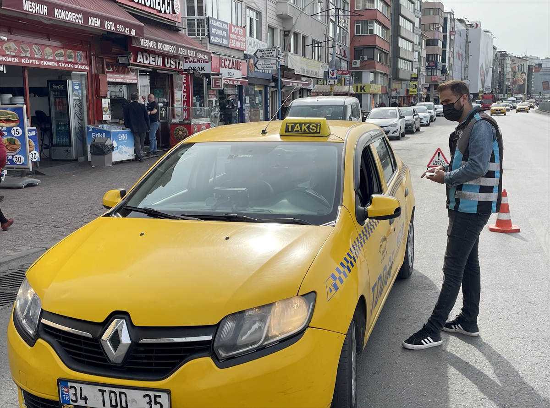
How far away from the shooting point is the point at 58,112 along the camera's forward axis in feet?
50.9

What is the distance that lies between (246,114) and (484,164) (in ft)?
91.0

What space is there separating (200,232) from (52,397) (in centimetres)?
108

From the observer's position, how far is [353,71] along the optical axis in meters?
67.6

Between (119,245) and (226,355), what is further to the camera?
(119,245)

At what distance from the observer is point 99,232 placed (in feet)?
10.7

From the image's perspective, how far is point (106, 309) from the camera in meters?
2.45

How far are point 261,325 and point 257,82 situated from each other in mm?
30963

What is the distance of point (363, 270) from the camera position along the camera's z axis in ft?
10.4

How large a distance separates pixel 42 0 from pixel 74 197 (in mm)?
4402

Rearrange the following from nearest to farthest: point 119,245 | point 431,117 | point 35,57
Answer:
point 119,245
point 35,57
point 431,117

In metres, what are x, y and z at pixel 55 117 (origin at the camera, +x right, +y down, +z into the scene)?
(-6.11, -2.40, 15.51)

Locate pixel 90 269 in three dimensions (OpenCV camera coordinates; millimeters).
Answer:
(-915, 322, 2762)

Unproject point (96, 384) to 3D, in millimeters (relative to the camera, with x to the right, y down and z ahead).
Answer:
(-760, 769, 2369)

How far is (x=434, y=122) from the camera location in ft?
167

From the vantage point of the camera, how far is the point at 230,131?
4.34 meters

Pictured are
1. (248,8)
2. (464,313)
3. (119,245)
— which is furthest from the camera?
(248,8)

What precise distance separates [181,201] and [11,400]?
1.56 m

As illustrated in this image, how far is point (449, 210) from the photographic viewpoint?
422 centimetres

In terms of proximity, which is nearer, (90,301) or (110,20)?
(90,301)

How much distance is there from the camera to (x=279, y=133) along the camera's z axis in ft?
13.3

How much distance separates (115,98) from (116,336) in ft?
53.5

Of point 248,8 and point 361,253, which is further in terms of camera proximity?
point 248,8
